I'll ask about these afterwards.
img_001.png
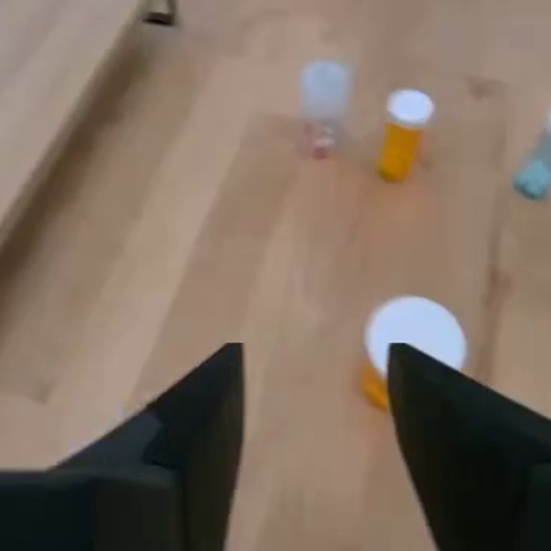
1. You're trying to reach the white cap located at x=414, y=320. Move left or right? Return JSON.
{"result": "right"}
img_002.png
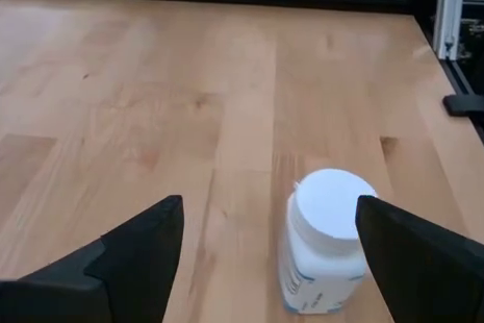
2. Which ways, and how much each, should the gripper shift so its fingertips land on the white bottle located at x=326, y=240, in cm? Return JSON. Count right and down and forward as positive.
{"right_cm": 2.9, "down_cm": 2.8, "forward_cm": 2.7}
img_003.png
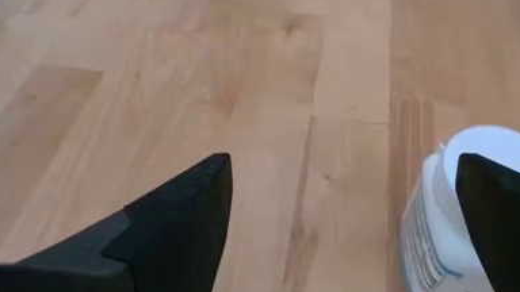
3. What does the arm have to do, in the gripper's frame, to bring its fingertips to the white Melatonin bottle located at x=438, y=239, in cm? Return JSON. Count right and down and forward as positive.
{"right_cm": 3.8, "down_cm": 4.3, "forward_cm": 3.2}
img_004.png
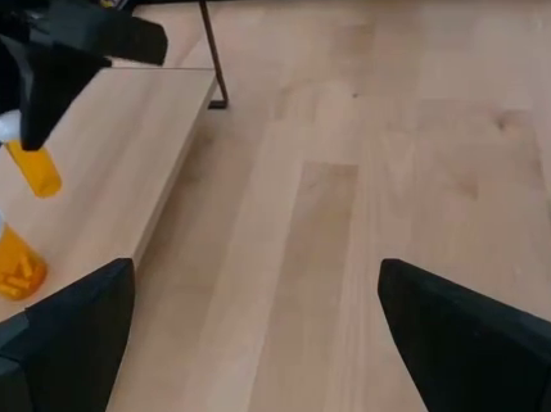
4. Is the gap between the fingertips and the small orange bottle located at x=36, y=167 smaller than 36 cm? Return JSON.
{"result": true}
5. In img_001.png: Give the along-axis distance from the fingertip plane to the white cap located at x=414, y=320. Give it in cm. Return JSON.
{"result_cm": 11.3}
